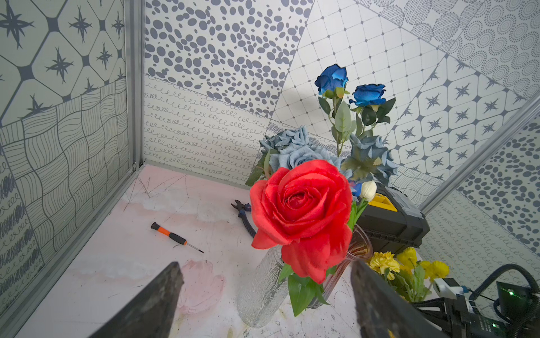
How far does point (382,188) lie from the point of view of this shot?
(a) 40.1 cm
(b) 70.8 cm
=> b
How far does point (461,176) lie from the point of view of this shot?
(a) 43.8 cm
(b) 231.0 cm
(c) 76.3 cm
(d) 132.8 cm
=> c
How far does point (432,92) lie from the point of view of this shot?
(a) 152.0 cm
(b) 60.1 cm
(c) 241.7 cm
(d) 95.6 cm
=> b
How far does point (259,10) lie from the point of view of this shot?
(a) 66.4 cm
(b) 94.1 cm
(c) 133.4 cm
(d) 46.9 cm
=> d
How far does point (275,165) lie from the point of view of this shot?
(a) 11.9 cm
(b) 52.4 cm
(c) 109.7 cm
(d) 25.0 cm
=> d
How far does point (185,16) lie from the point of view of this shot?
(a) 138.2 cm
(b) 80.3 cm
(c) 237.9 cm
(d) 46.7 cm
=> d
